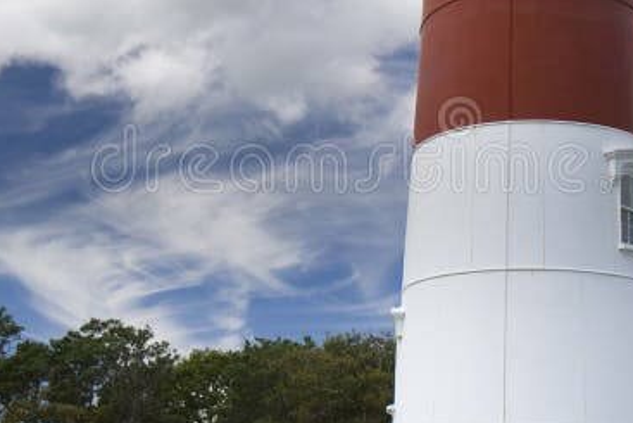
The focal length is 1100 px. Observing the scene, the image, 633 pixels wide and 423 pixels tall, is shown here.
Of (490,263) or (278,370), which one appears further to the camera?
(278,370)

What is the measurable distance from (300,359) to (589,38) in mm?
22800

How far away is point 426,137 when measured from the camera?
15602mm

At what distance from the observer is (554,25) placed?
14.7m

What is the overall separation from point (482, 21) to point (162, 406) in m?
24.6

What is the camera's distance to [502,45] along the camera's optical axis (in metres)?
14.8

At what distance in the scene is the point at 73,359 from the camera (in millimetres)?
38265

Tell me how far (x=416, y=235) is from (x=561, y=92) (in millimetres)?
2787

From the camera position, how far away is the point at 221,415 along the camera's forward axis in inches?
1480

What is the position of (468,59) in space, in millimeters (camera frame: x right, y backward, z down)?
(2100, -15105, -2099)

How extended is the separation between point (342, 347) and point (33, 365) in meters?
11.0

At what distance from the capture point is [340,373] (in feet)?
110

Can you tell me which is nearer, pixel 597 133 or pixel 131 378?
pixel 597 133

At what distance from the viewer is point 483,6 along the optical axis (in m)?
15.1

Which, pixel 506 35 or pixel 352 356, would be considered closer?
pixel 506 35

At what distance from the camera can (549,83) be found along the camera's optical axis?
571 inches

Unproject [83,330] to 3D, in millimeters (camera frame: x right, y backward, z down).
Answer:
(-8036, -38826, 4083)

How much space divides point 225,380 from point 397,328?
23638mm

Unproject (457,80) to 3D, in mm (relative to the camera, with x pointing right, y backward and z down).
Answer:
(1965, -15189, -1821)

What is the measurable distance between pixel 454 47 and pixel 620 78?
232 cm

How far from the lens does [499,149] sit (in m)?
14.5
